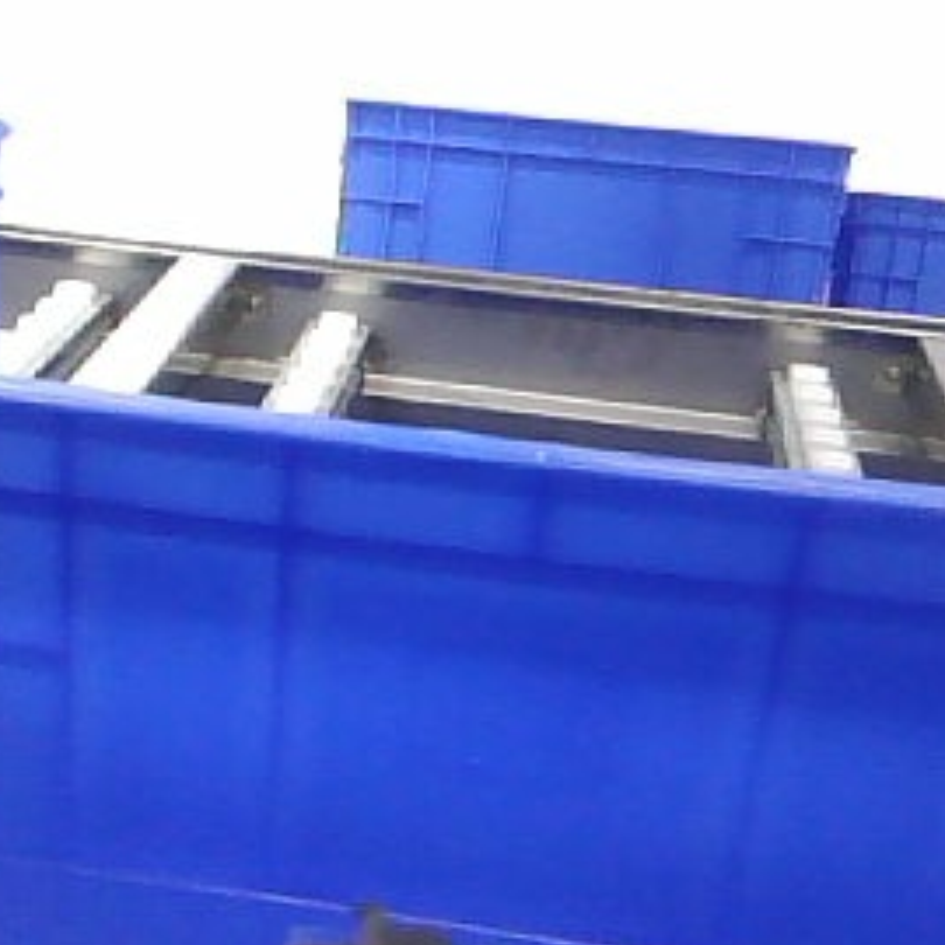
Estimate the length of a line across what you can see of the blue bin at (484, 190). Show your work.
Actual size ≈ 41.6 cm
Opposite edges: (344, 179), (839, 225)
Size in the image = √((839 − 344)² + (225 − 179)²) = 497 px
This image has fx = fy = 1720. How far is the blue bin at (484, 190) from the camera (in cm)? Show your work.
Depth = focal length × actual size ÷ size in the image = 1720 × 41.6 ÷ 497 = 144.0 cm
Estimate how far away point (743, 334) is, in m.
1.127
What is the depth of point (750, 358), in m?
1.133
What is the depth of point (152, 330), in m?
1.020
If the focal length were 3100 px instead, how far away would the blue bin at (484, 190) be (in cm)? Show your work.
Depth = focal length × actual size ÷ size in the image = 3100 × 41.6 ÷ 497 = 259.5 cm
